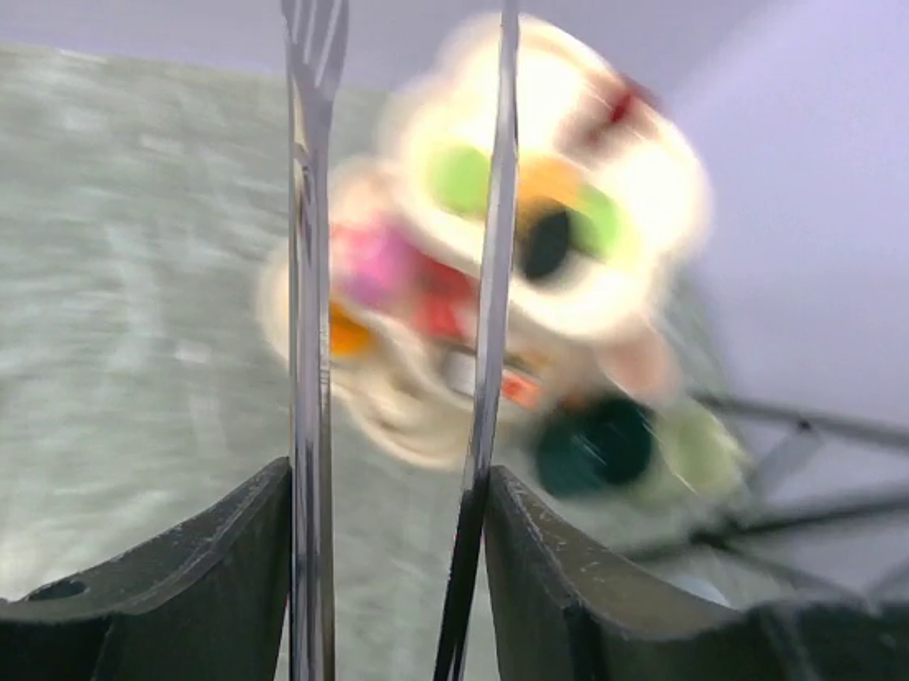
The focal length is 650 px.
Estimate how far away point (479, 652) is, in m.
0.539
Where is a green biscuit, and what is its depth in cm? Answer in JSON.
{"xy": [459, 169], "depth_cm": 36.1}
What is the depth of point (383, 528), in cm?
53.7
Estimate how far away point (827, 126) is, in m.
0.669
